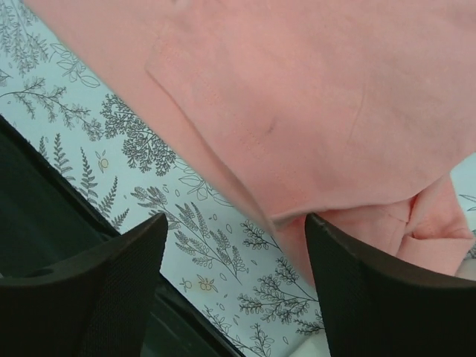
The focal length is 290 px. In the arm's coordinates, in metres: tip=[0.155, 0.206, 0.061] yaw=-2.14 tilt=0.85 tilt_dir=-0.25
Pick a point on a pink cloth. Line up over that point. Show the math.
Pink cloth: pixel (329, 108)
Spot straight below the gripper: (256, 208)
Gap right in the image ≈ 0.042 m
Gap up in the image ≈ 0.061 m
Image right, in the arm's axes = (cos(yaw), sin(yaw)) = (cos(-2.14), sin(-2.14)) = (-0.539, -0.842)
Image up, in the arm's axes = (-sin(yaw), cos(yaw)) = (0.842, -0.539)
Move = gap right × image right + gap up × image up = 0.042 × (-0.539, -0.842) + 0.061 × (0.842, -0.539) = (0.029, -0.068) m
New position = tip + move = (0.155, 0.206) + (0.029, -0.068) = (0.184, 0.138) m
Length of the move = √(0.029² + (-0.068)²) = 0.074 m
Lined up already (within 0.02 m)? 0.074 ≥ 0.02, so no
